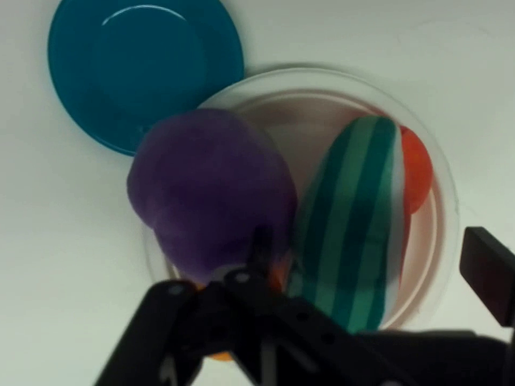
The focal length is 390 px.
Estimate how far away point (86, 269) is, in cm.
23.0
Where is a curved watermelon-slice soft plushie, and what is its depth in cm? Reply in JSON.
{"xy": [349, 225], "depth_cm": 15.5}
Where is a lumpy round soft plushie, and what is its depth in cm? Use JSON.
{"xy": [210, 182], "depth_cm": 15.7}
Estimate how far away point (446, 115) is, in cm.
23.6
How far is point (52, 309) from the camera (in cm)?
23.2
